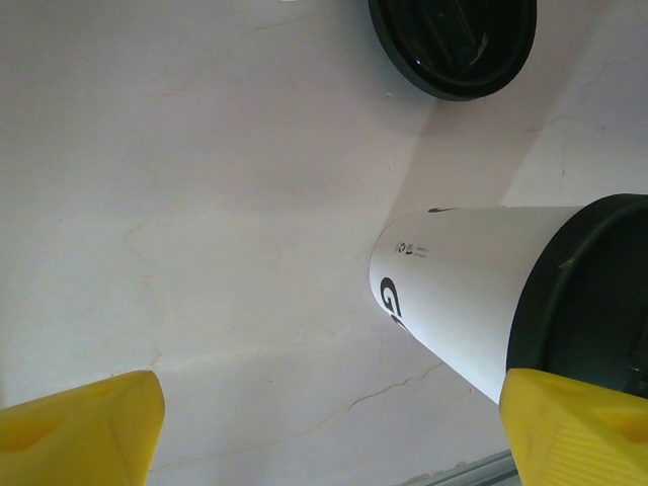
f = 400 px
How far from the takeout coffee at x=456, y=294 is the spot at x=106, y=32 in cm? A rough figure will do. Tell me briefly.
About 16 cm.
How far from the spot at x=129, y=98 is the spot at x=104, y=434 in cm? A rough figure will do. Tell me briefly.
About 13 cm.
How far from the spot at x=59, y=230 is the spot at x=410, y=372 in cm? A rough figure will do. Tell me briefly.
About 19 cm.
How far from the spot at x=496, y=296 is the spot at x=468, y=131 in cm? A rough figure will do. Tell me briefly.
About 13 cm.
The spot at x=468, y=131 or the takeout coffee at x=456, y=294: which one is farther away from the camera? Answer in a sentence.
It would be the spot at x=468, y=131.
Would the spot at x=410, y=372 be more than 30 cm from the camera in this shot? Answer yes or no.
No.
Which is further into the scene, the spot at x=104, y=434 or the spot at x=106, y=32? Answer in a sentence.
The spot at x=106, y=32 is further away.
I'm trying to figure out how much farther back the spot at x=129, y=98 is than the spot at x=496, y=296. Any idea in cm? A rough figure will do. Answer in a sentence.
The gap is 3 cm.
